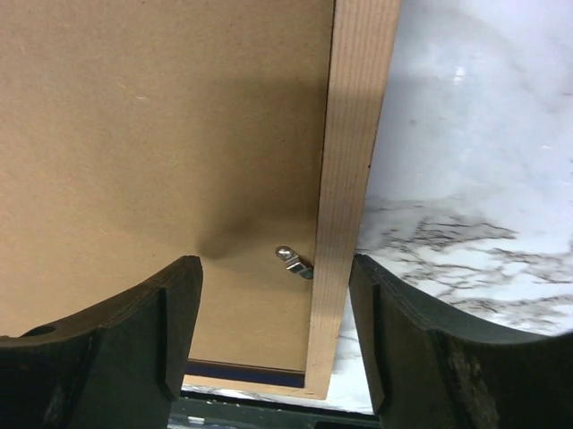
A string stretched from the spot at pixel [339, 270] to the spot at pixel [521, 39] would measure 9.5 cm.
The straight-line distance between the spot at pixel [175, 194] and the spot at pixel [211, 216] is 1.7 cm.
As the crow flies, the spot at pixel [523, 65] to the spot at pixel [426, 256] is 8.3 cm.
